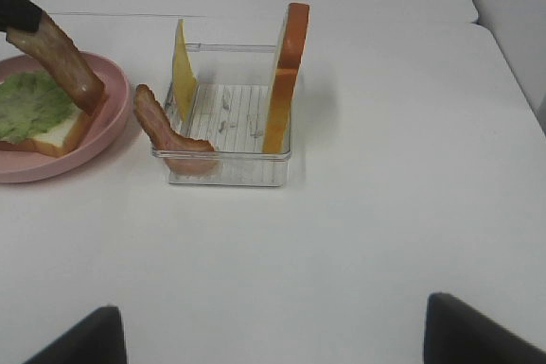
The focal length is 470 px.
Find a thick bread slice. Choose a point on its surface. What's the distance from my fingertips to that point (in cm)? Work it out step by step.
Where the fingertips would meet: at (268, 332), depth ≈ 12.0 cm
Thick bread slice: at (291, 40), depth ≈ 42.5 cm
Forward = object depth - fingertip depth = 42.5 - 12.0 = 30.5 cm
Right of the fingertips ≈ 2.1 cm
Down from the fingertips ≈ -18.3 cm
Total distance = sqrt(forward^2 + right^2 + down^2) = sqrt(30.5^2 + 2.1^2 + (-18.3)^2) = 35.6 cm
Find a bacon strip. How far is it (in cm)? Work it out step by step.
Pixel: (50, 46)
Opposite edges: (48, 71), (73, 45)
Span in pixels = sqrt((73 - 48)^2 + (71 - 45)^2) = 36 px
Physical span ≈ 3.5 cm
Distance = focal length * physical span / span in pixels = 470 * 3.5 / 36 = 45.7 cm
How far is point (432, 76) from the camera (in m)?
0.595
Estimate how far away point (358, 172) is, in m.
0.489
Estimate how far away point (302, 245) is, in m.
0.429
